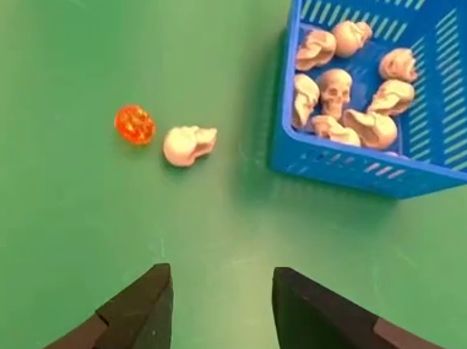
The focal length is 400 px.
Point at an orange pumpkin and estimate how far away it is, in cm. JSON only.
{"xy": [135, 124], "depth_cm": 23.2}
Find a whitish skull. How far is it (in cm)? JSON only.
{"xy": [189, 145], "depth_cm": 22.6}
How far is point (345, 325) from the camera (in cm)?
7.0
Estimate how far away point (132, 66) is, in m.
0.26
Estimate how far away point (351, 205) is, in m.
0.25
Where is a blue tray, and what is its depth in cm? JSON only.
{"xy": [459, 129], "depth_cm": 22.4}
